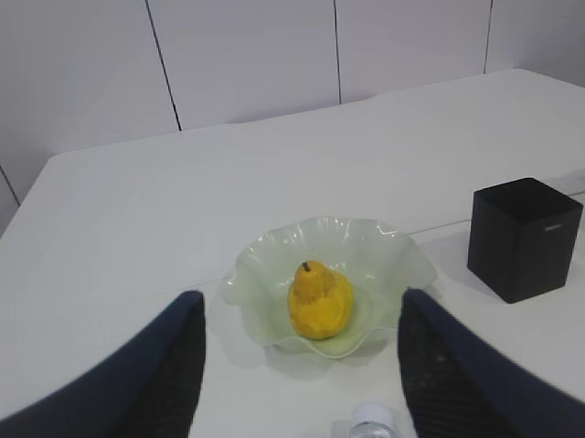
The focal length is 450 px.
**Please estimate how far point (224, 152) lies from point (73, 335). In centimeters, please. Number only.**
50.2

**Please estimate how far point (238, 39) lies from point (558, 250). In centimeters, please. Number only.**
79.4

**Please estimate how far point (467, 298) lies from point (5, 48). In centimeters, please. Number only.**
97.6

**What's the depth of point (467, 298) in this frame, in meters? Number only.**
0.494

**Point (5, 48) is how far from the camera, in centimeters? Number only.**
91.7

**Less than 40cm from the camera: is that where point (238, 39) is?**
no

